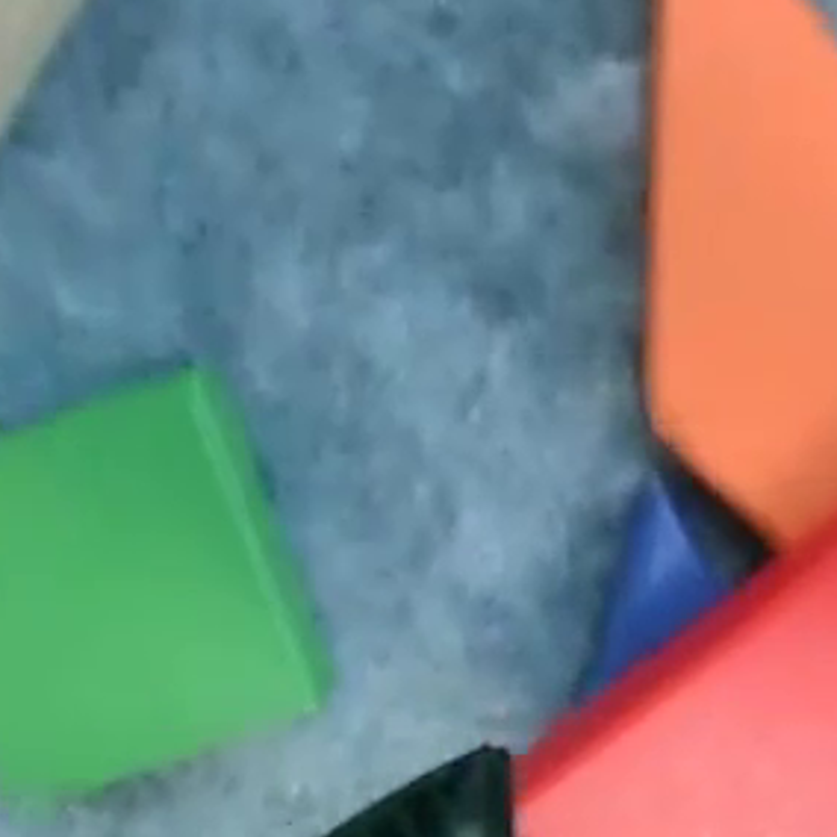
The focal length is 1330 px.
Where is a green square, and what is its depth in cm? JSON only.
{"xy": [95, 576], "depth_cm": 12.8}
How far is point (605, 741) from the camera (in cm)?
12.8
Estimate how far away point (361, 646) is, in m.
0.14
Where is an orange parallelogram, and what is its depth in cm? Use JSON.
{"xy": [776, 278], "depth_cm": 12.3}
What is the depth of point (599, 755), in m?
0.13
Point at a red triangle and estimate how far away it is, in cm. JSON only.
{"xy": [826, 779], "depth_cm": 13.0}
